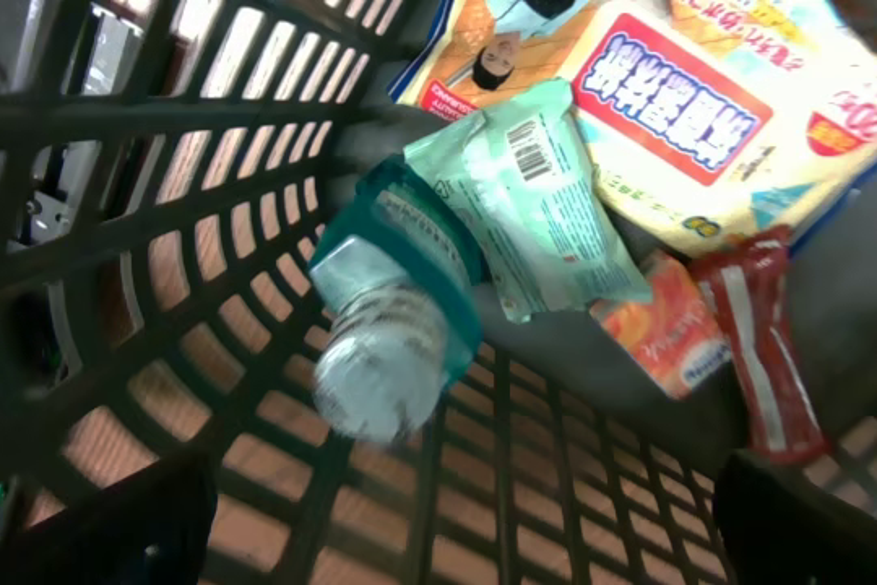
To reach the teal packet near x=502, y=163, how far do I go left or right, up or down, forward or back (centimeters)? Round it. right by 2 centimeters, up by 2 centimeters, forward by 16 centimeters
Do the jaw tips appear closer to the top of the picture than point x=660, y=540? yes
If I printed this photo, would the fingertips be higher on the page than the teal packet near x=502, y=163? no
